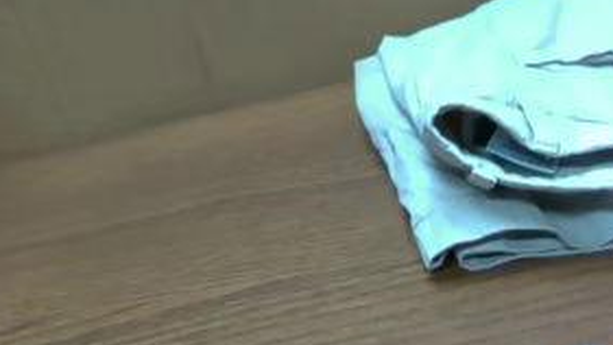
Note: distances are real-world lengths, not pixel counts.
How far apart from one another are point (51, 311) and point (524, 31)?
0.359 metres

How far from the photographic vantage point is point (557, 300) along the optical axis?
36.1 cm

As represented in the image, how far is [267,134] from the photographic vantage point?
58.7 centimetres

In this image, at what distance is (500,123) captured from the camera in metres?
0.370

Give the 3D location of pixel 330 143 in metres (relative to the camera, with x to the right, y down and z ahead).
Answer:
(0.017, -0.023, 0.550)

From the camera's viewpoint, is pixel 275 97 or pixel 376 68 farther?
pixel 275 97

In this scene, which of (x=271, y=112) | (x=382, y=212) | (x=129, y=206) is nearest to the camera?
(x=382, y=212)

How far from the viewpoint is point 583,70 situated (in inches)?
17.69

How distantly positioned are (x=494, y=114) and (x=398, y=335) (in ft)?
0.394

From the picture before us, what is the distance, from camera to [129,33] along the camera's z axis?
0.622 metres

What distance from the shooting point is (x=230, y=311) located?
1.337 feet

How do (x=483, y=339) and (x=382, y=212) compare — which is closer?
(x=483, y=339)

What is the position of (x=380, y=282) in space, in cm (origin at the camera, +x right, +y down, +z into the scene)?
(3.9, 6.0, 40.0)

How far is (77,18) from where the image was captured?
0.610 m

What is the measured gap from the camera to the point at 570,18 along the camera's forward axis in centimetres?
49.7

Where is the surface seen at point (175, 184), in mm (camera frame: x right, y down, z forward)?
(-104, 9, 552)

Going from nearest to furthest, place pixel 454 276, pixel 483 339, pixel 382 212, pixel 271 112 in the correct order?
1. pixel 483 339
2. pixel 454 276
3. pixel 382 212
4. pixel 271 112

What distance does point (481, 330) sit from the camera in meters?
0.355

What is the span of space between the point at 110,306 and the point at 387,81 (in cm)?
25.8

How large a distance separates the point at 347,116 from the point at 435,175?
0.179 m

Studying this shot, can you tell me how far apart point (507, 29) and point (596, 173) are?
154 millimetres

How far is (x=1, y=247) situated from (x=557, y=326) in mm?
395

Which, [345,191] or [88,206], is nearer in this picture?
[345,191]
